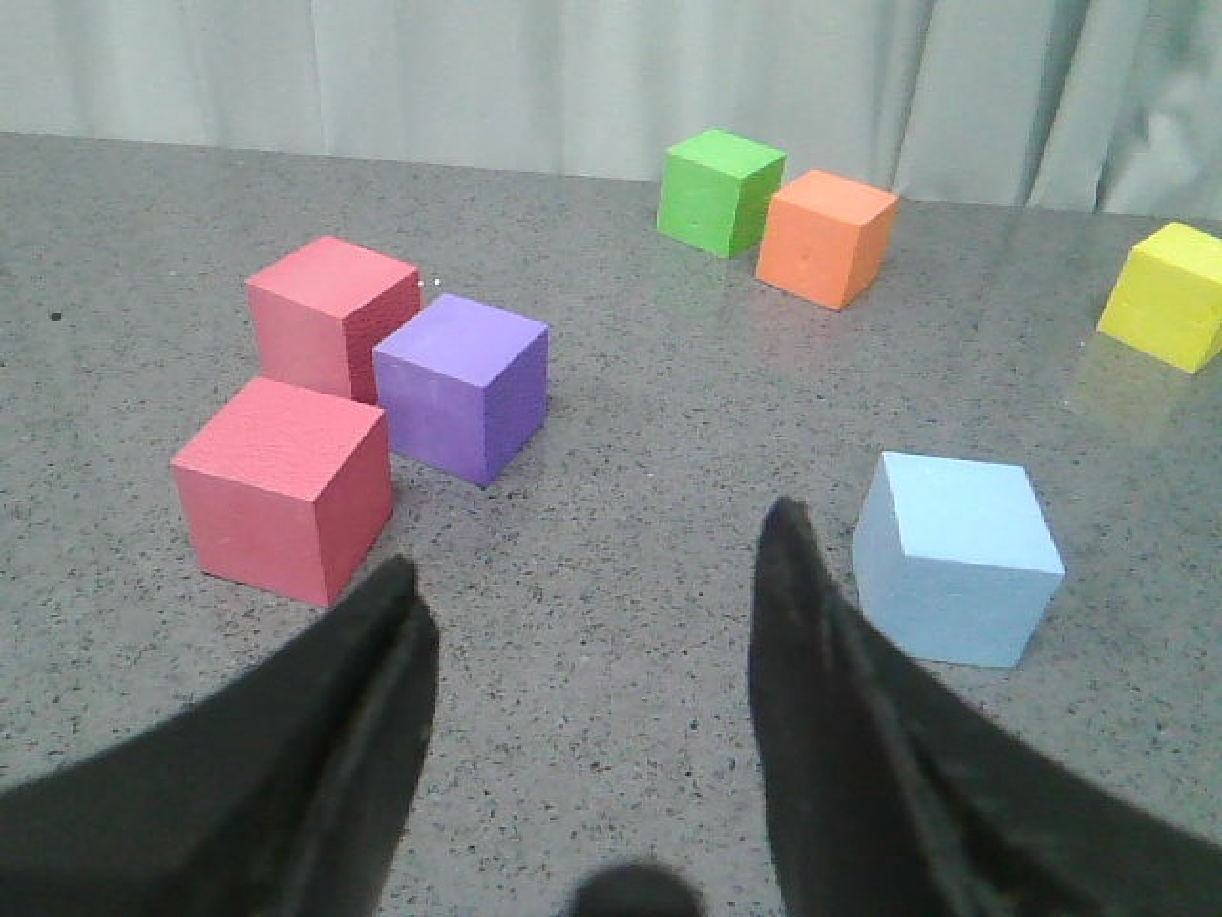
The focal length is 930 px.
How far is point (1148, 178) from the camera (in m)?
0.73
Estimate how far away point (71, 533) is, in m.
0.41
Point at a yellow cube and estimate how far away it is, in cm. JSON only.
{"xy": [1165, 304], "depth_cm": 56.3}
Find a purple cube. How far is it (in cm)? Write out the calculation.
Position in the image: (461, 373)
Edge pixels: (433, 465), (484, 303)
Size in pixels = √((484 - 433)² + (465 - 303)²) = 170 px
Physical size ≈ 8.3 cm
Depth = focal length · physical size / size in pixels = 930 · 8.3 / 170 = 45.4 cm
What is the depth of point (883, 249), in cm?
61.7
